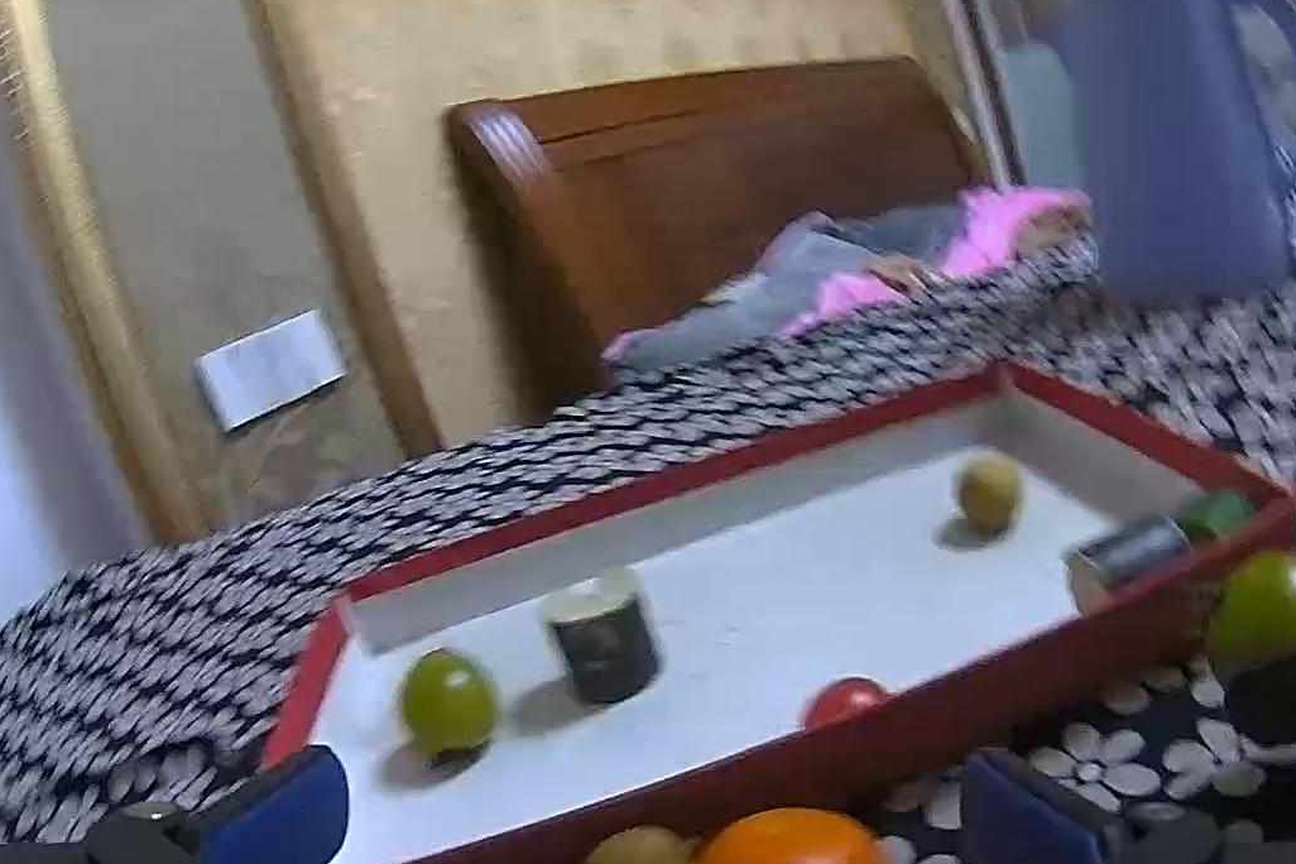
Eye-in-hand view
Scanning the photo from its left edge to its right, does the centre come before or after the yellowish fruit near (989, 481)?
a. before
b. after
a.
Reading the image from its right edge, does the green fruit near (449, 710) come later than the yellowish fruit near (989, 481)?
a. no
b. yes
b.
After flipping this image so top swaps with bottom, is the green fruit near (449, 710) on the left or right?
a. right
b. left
b.
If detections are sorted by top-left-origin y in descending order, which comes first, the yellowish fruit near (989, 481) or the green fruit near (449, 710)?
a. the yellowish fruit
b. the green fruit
b.
